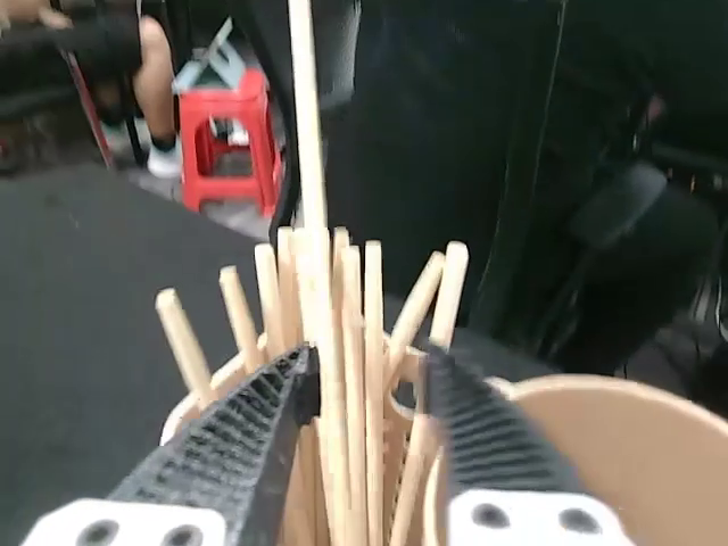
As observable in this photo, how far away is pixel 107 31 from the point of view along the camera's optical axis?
4.766 ft

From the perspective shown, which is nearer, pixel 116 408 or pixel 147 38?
pixel 116 408

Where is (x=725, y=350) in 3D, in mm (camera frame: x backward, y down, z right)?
(-1186, 196, 843)

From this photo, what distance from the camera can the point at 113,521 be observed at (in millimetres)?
72

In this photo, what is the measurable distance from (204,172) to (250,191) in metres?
0.154

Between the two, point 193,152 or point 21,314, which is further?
point 193,152

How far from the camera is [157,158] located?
168.8 cm

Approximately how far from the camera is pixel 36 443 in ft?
0.978

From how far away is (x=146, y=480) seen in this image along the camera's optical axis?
0.081 m

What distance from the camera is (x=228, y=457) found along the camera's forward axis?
3.44 inches

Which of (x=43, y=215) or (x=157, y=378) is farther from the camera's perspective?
(x=43, y=215)

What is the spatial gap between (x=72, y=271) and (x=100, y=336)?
3.16 inches

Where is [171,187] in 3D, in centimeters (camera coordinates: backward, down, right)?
(-167.3, -25.3, -60.2)

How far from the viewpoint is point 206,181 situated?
5.041 ft

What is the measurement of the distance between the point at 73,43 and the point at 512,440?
1.703 m

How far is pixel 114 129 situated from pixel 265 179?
0.592 meters

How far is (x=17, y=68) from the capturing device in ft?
4.623
